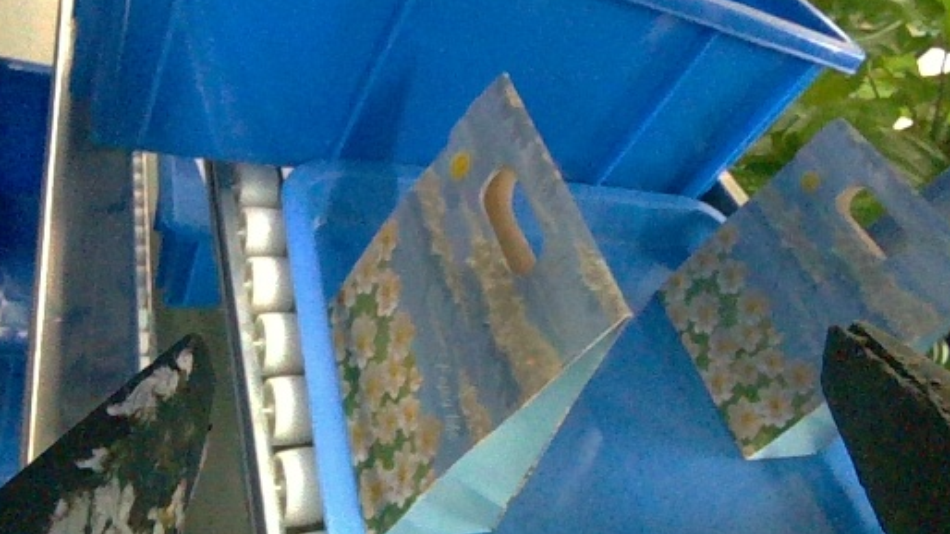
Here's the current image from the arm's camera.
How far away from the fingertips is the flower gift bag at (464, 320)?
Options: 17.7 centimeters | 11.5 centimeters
17.7 centimeters
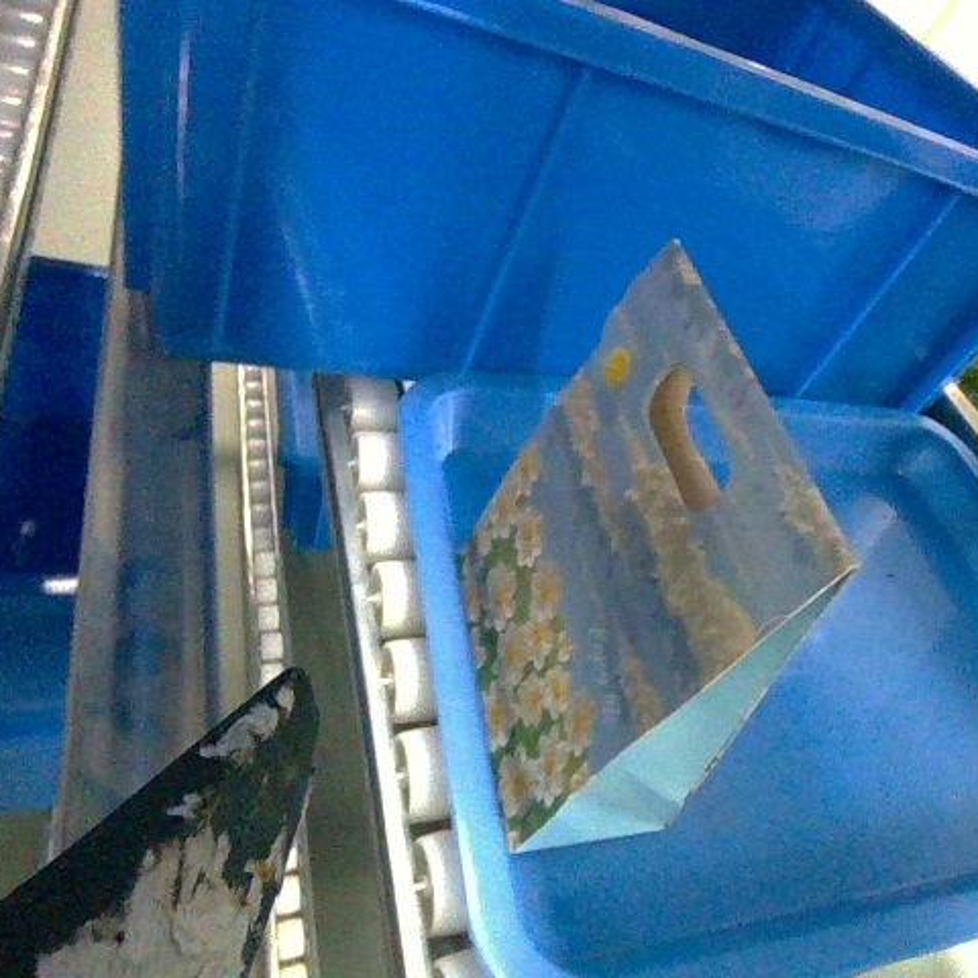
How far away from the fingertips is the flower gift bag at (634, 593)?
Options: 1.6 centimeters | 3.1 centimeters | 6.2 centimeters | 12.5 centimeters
12.5 centimeters
